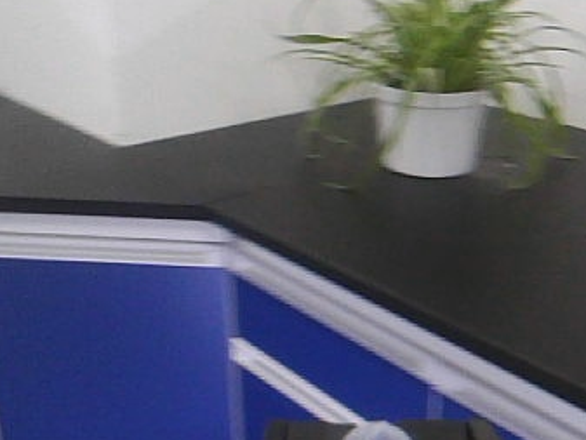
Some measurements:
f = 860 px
What's the z-distance of the potted plant at (437, 60) from the camera?
A) 46 inches
B) 23 inches
C) 12 inches
D) 6 inches
Answer: A
What's the z-distance of the point at (127, 143) from the camera?
A) 55 inches
B) 20 inches
C) 33 inches
Answer: A
What's the z-distance of the point at (466, 110) from the camera?
A) 31 inches
B) 48 inches
Answer: B
What's the z-distance of the point at (499, 226) from the camera?
A) 42 inches
B) 12 inches
C) 78 inches
D) 22 inches
Answer: A
What's the z-distance of the point at (287, 204) from the camera?
A) 22 inches
B) 45 inches
C) 31 inches
Answer: B
What's the z-distance of the point at (126, 386) from the camera?
A) 50 inches
B) 101 inches
C) 204 inches
Answer: A
